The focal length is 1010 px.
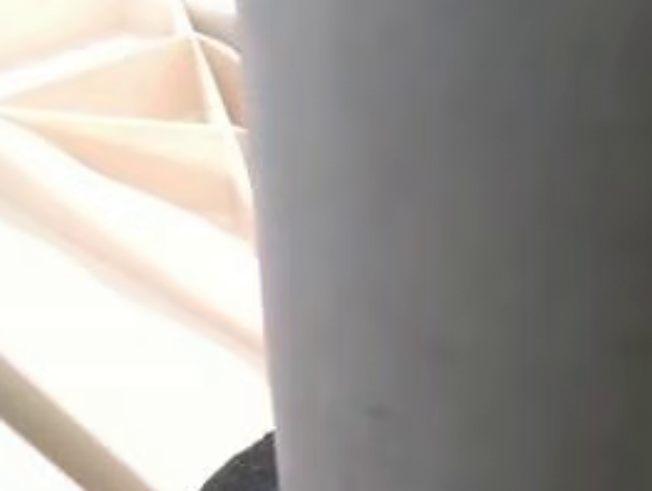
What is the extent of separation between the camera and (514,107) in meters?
0.050

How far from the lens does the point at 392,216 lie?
54 mm

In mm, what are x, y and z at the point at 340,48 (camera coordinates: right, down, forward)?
(1, -10, 53)

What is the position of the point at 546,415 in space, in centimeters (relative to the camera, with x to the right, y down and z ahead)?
(1.2, 0.9, 5.2)

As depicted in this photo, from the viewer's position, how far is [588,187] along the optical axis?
0.049 metres

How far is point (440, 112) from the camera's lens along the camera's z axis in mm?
51

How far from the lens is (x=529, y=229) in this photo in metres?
0.051

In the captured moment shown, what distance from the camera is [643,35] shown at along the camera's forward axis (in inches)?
1.83

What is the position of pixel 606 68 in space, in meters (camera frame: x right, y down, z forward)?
(0.013, -0.008, 0.048)

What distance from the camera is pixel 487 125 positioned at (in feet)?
0.165

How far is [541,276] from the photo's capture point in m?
0.051

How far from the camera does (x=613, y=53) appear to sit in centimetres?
4.7
